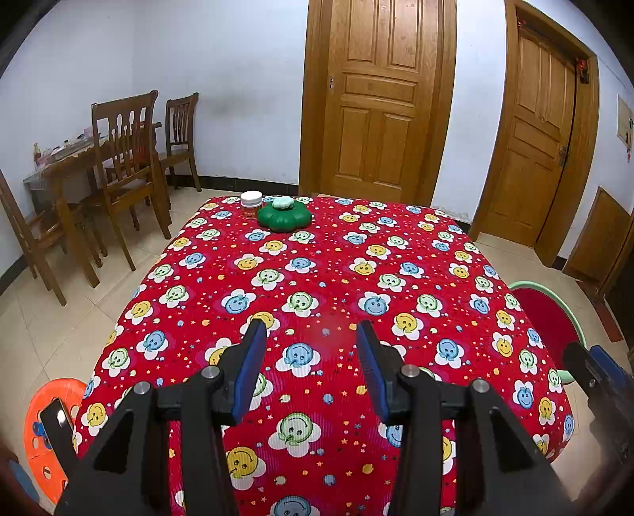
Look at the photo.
The camera's distance to the red flower-print tablecloth located at x=329, y=278 comes out to 311 mm.
The picture puts the small white-lidded jar located at x=251, y=203 at a depth of 419 mm.
The point at x=389, y=201 and the green flower-shaped dish located at x=283, y=215 are 1611 mm apart.
The straight-line distance between the point at x=206, y=257 and the red flower-print tablecloth located at x=329, y=278 is 182 mm.
In camera coordinates, the green flower-shaped dish located at x=283, y=215 has a depth of 401 mm.
